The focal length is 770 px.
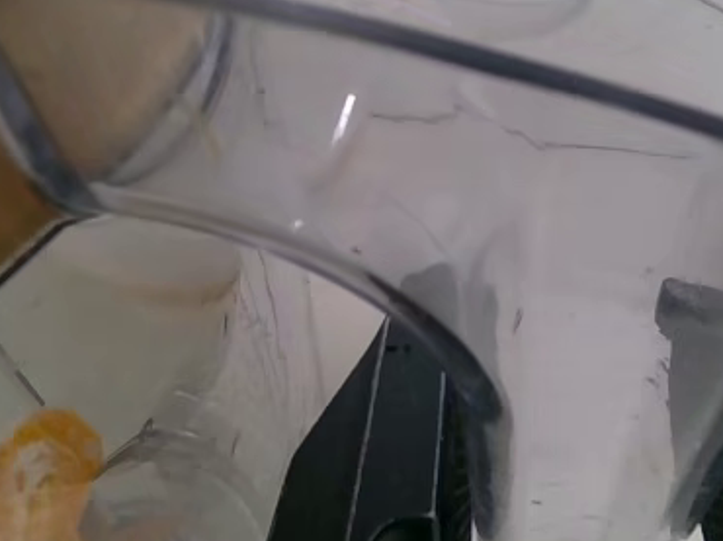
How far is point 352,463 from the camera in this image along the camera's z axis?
0.065 m

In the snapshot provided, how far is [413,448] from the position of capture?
65mm

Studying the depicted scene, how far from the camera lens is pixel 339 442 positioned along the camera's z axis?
0.219ft

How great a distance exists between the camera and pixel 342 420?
0.069 m

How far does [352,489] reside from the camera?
2.46 inches
